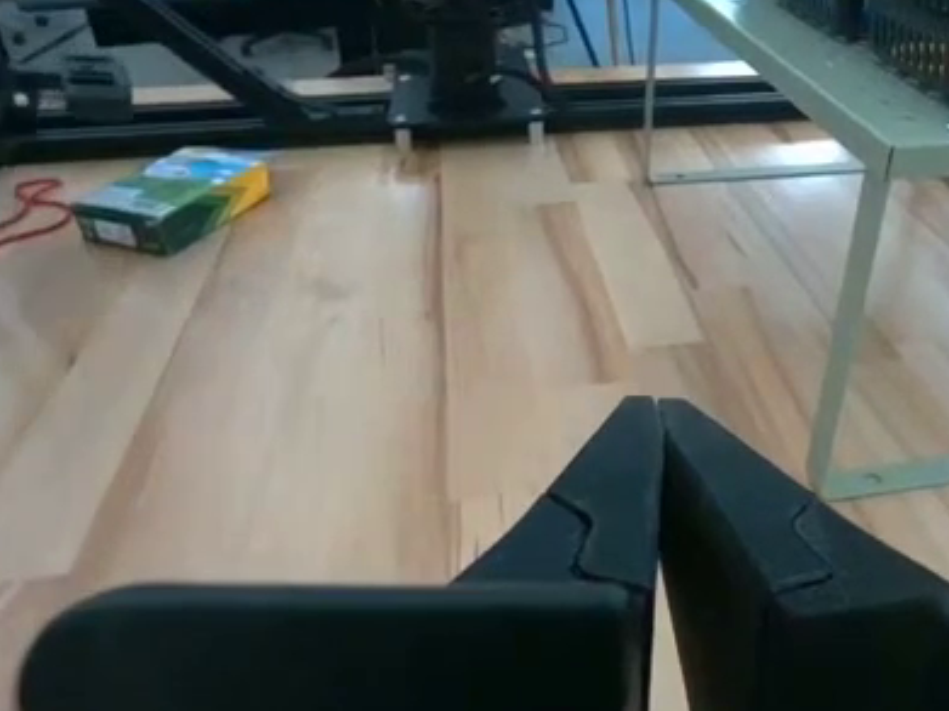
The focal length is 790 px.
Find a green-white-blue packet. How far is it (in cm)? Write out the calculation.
Location: (175, 197)
Endpoints: (91, 242), (262, 160)
Size in pixels = sqrt((262 - 91)**2 + (242 - 160)**2) = 190 px
Physical size ~ 11.6 cm
Distance = focal length * physical size / size in pixels = 790 * 11.6 / 190 = 48.2 cm
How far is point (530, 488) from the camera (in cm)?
32.4
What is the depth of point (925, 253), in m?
0.498
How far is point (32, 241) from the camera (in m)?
0.498
